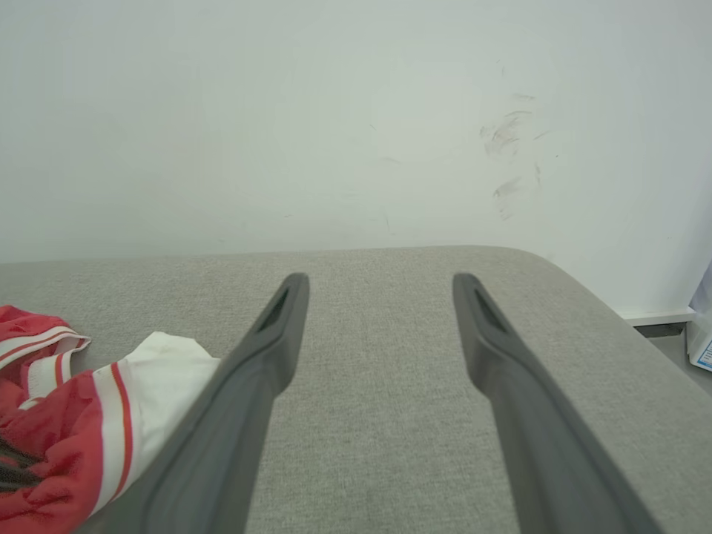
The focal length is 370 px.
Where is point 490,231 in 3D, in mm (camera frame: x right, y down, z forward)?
(242, -64, 635)

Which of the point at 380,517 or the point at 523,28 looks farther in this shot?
the point at 523,28

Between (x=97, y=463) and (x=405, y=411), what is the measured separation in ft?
0.539

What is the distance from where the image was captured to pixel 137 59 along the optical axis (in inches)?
18.68

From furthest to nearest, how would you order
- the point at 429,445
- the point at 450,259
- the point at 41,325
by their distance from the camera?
the point at 450,259, the point at 41,325, the point at 429,445

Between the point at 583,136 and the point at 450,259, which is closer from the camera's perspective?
the point at 450,259

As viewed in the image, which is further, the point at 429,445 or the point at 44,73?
the point at 44,73

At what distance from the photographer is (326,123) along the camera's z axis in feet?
1.741

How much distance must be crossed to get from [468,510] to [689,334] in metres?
0.914

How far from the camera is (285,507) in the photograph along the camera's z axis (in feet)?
0.599

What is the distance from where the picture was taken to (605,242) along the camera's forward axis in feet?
2.194

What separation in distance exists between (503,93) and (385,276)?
36.4 centimetres

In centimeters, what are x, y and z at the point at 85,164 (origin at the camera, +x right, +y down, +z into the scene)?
(-39.0, -14.9, 53.0)

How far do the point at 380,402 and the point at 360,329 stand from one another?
0.240ft

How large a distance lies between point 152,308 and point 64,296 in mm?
95

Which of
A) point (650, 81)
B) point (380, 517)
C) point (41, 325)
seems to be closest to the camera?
point (380, 517)

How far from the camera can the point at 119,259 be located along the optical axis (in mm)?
415

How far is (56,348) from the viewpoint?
0.254 metres

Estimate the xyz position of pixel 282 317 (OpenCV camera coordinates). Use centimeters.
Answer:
(-1.9, 1.3, 9.4)

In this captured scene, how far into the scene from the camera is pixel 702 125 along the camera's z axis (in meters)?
0.572

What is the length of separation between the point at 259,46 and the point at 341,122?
14.3 cm

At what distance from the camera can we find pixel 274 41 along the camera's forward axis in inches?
18.77

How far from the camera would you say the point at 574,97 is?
1.764ft
